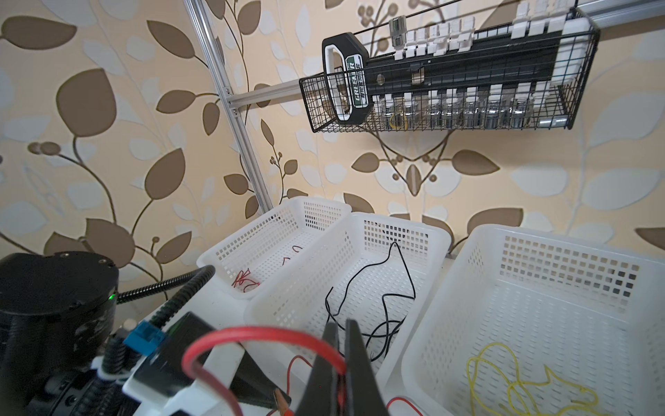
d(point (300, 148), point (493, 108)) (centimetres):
53
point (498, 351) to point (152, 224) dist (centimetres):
83
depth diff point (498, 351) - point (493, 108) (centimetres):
8
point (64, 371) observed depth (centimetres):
16
